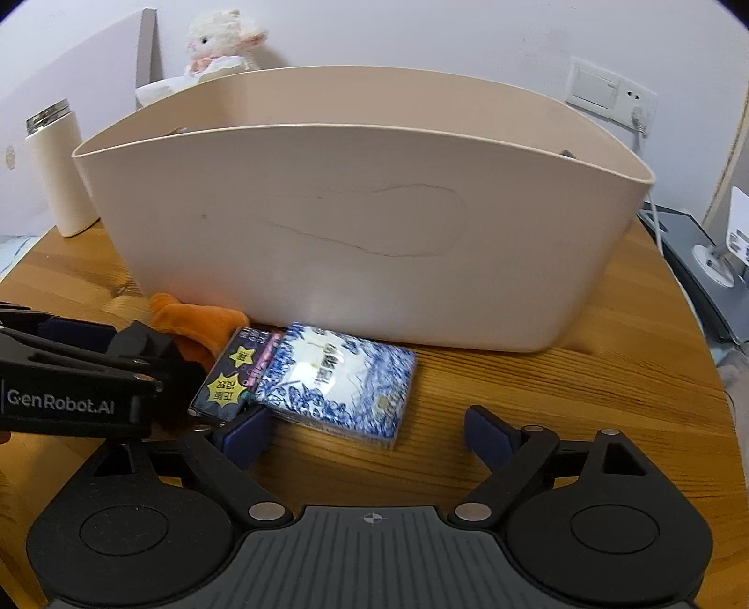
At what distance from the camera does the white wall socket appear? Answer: 38.5 cm or so.
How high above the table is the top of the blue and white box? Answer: It reaches 2.3 cm.
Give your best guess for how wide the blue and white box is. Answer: Around 6.3 cm across.
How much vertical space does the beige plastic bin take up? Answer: Its top is 12.0 cm up.
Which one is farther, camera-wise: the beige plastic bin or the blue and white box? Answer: The blue and white box is the more distant one.
